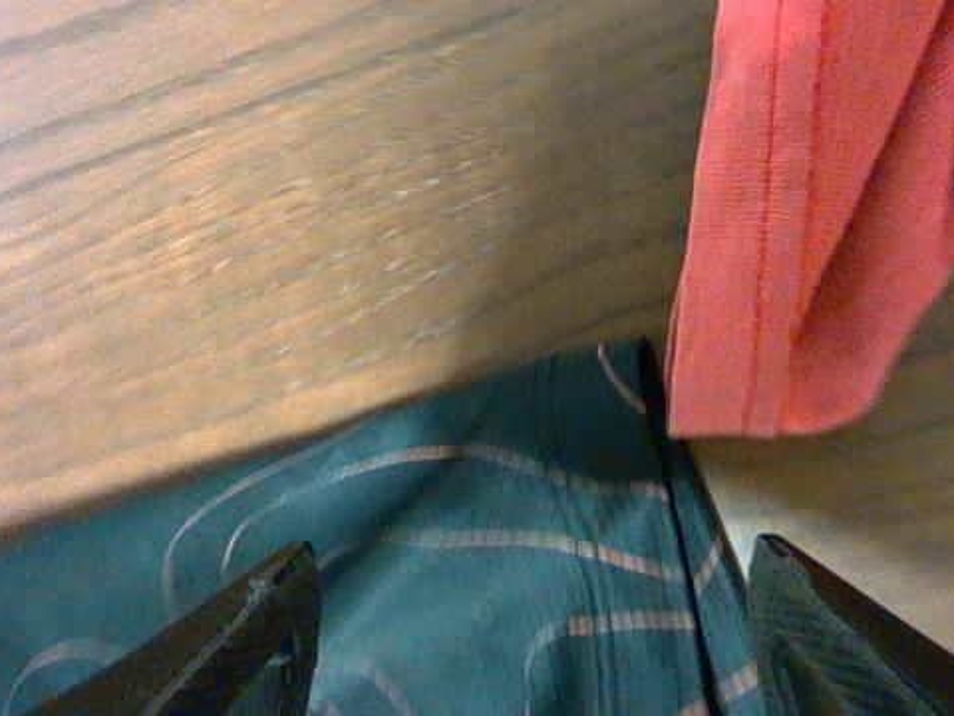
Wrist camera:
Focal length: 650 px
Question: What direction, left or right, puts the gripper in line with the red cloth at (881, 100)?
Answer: right

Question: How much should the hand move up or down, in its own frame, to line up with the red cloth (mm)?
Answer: 66 millimeters up

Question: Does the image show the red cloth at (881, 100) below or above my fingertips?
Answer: above

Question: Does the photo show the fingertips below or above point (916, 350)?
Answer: below

